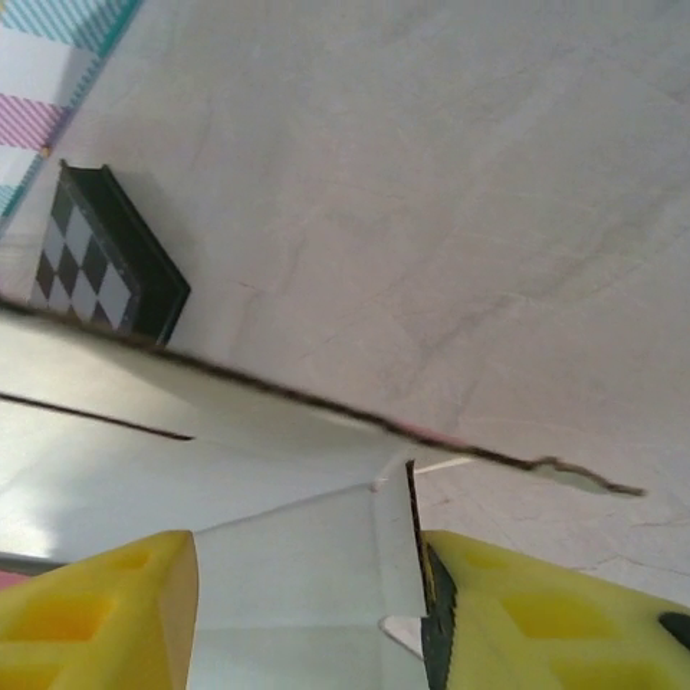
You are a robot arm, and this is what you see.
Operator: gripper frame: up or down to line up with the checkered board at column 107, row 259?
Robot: You'd move down.
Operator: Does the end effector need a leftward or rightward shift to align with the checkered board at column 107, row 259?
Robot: I'd say left.
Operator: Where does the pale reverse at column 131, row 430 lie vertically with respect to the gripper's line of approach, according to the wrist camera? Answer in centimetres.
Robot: Just 1.6 centimeters up.
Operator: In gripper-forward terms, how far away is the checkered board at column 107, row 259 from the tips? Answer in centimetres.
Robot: The checkered board at column 107, row 259: 37.7 centimeters.
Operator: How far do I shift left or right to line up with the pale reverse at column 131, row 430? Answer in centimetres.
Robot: That's 3.0 centimeters to the left.
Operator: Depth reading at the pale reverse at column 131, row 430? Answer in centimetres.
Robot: It's roughly 9.8 centimeters from the lens.
